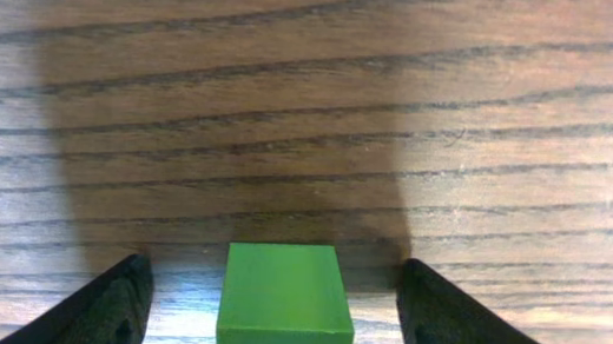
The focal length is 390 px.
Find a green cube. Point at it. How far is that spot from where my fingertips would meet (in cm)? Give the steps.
Where the fingertips would meet: pixel (275, 274), depth ≈ 9.8 cm
Green cube: pixel (285, 304), depth ≈ 7.4 cm
Ahead = object depth − fingertip depth = 7.4 − 9.8 = -2.4 cm
Right of the fingertips ≈ 0.2 cm
Down from the fingertips ≈ -0.1 cm
Distance = √(ahead² + right² + down²) = √((-2.4)² + 0.2² + (-0.1)²) = 2.4 cm
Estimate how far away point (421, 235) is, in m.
0.095
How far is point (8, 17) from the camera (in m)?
0.077
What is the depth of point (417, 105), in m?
0.083
